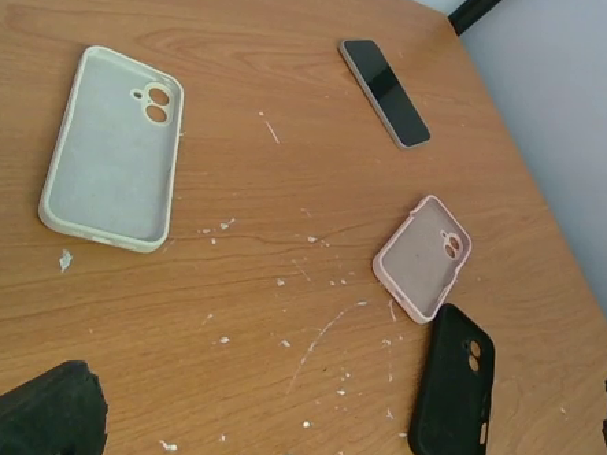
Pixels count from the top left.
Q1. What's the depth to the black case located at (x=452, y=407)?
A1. The distance between the lens and the black case located at (x=452, y=407) is 454 millimeters.

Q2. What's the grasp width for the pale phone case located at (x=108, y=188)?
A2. To fit around the pale phone case located at (x=108, y=188), the fingers should spread 77 millimeters.

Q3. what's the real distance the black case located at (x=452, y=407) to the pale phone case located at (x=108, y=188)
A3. Going straight from the black case located at (x=452, y=407) to the pale phone case located at (x=108, y=188) covers 324 millimeters.

